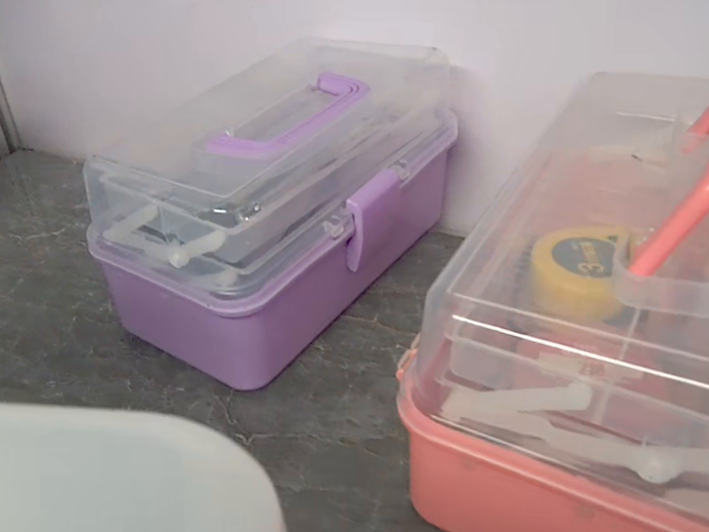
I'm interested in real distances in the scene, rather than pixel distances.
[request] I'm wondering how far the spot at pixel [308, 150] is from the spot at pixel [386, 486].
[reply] 18.3 cm
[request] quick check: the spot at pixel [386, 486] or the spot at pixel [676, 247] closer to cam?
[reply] the spot at pixel [676, 247]
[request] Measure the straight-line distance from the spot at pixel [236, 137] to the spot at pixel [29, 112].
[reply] 51.5 cm
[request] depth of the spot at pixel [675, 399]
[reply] 23.7 cm
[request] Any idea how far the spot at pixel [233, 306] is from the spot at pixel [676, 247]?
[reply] 20.3 cm
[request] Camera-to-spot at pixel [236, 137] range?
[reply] 41.9 cm
